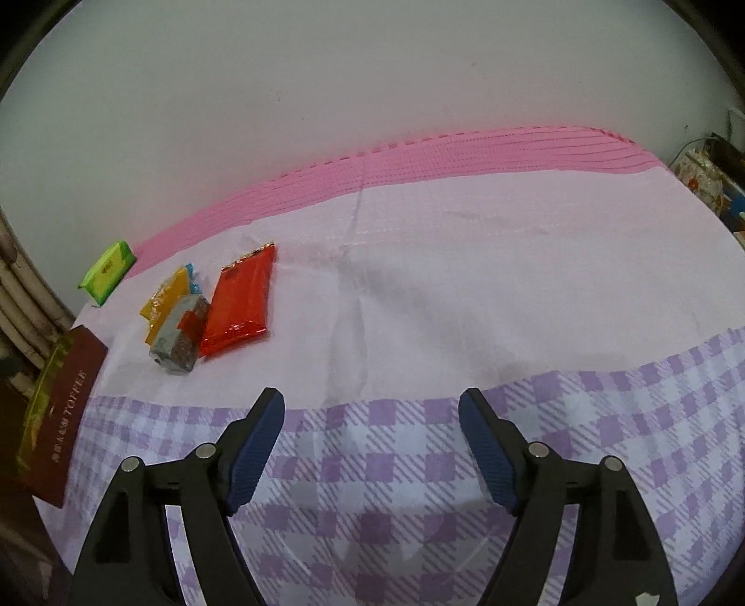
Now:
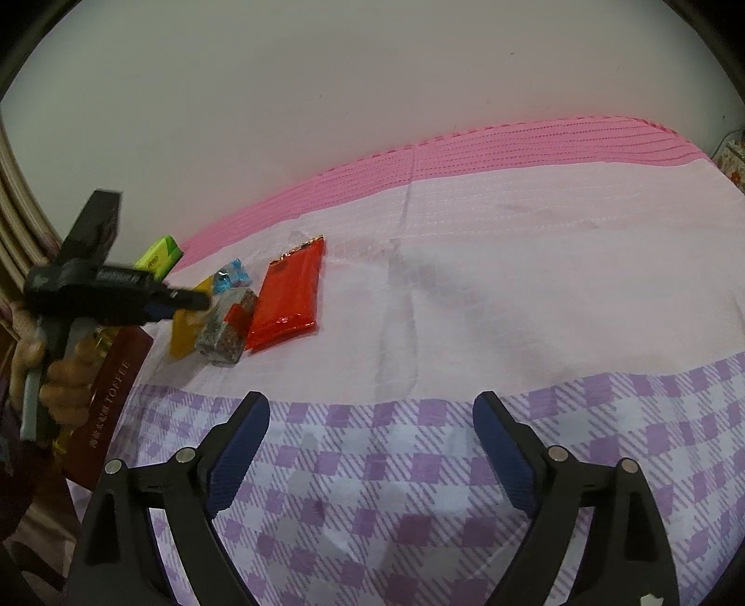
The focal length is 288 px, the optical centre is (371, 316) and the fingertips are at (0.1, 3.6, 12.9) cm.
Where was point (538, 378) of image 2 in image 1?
[487, 378]
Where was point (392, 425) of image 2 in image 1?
[344, 427]
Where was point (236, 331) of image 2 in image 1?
[190, 338]
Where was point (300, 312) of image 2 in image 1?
[252, 319]
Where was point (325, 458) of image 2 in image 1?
[282, 463]
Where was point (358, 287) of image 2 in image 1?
[308, 293]
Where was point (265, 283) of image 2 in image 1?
[217, 290]
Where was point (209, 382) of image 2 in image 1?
[165, 391]
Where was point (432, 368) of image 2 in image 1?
[382, 369]
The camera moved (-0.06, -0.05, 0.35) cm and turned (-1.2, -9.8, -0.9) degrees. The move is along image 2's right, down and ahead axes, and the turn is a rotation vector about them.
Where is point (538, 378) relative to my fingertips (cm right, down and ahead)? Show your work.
Same point in image 1: (487, 378)
Lens distortion: too large to triangulate
Depth by eye ~ 11.1 cm
Right of the camera ~ 7.5 cm
Down from the camera ~ 2.8 cm
Offset = (right, down, depth) - fingertips = (7.5, 2.8, 11.1) - (0.1, 3.6, 12.9) = (7.4, -0.8, -1.8) cm
Would closing now pinch that exact spot? no
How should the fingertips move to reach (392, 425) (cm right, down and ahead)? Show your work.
Same point in image 1: (344, 427)
Lens distortion: small
Without the rotation = (344, 427) rotated by (1.2, 9.8, 0.9) degrees = (392, 420)
Shift in y = 420 - 425 = -5 px, too small to triangulate
Depth by eye ~ 12.4 cm
Right of the camera ~ 1.0 cm
Down from the camera ~ 4.9 cm
Offset = (right, down, depth) - fingertips = (1.0, 4.9, 12.4) - (0.1, 3.6, 12.9) = (0.9, 1.3, -0.5) cm
Would closing now pinch that exact spot? maybe
